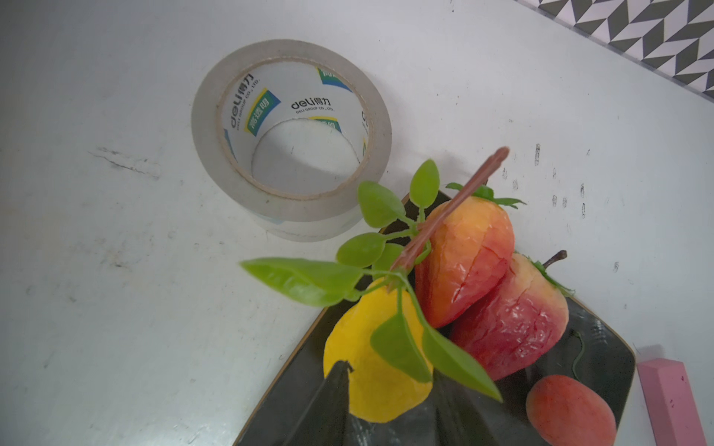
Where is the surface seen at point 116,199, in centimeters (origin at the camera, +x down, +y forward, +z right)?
(-1.4, 15.4, -15.5)

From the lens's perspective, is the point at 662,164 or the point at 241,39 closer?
the point at 241,39

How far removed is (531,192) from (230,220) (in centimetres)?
24.5

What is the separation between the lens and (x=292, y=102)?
0.553ft

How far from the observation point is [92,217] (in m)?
0.15

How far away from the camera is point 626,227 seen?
238 mm

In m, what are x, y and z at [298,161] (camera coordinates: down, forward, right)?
(-0.043, 0.182, -0.051)

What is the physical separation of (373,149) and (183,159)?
0.13m

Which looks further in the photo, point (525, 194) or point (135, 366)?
point (525, 194)

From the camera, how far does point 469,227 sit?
134 mm

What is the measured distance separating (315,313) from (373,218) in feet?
0.24

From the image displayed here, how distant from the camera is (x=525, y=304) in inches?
5.31

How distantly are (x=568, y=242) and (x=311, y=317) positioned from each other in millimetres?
224

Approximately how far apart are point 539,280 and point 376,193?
0.338ft

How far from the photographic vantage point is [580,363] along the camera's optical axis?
0.18 meters

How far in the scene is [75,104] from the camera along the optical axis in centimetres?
16.1

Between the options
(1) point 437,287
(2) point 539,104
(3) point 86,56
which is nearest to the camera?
(1) point 437,287

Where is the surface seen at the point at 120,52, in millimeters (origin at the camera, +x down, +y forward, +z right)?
(-112, 174, -173)

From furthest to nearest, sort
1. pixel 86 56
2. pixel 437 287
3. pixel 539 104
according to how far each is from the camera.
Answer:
pixel 539 104
pixel 86 56
pixel 437 287

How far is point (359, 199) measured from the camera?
139 millimetres

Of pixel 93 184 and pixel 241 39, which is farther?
pixel 241 39

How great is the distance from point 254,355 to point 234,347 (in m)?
0.01

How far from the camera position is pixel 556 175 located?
0.771 ft
